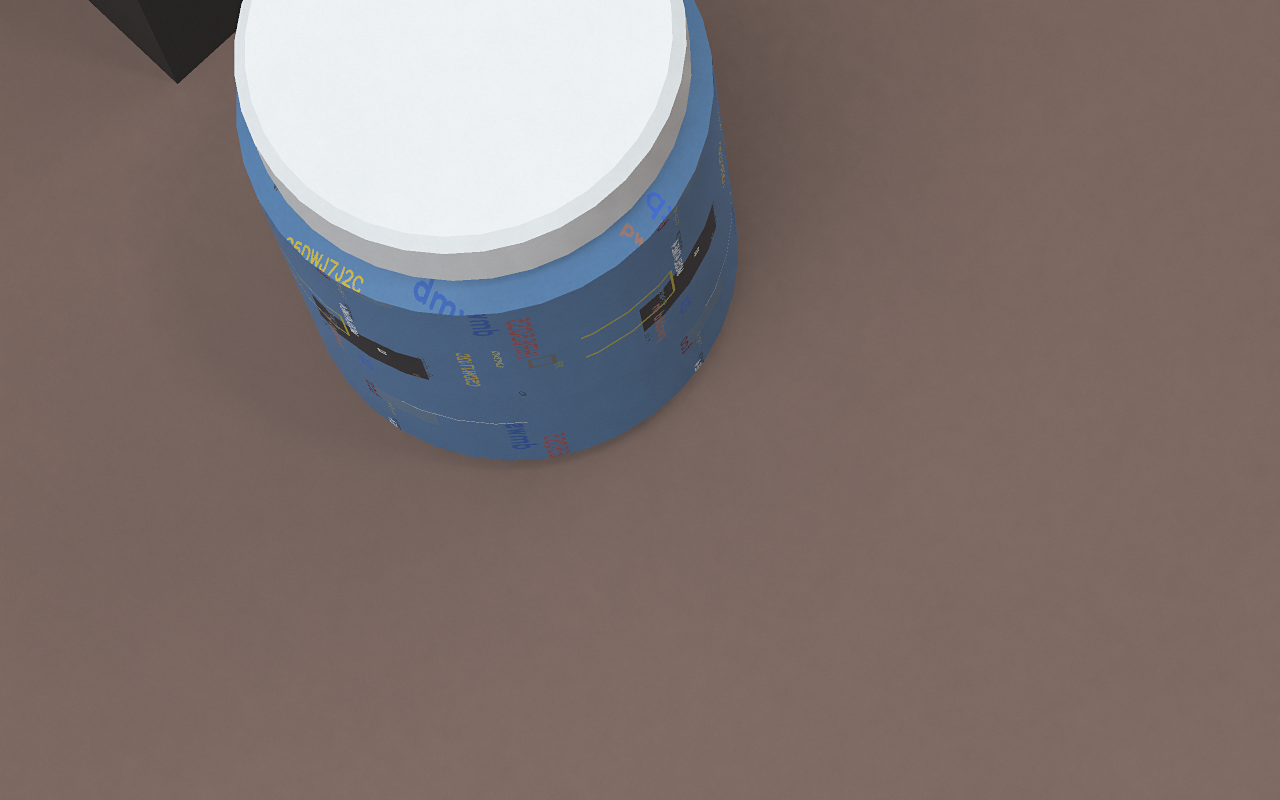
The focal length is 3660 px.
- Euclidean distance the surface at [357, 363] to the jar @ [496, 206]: 7.1 cm
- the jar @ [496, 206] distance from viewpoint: 55.2 cm
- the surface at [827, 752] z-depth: 61.8 cm
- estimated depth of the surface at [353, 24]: 56.4 cm
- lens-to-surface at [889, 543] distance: 62.9 cm
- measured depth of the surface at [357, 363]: 61.4 cm
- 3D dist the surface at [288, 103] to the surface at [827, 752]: 14.7 cm
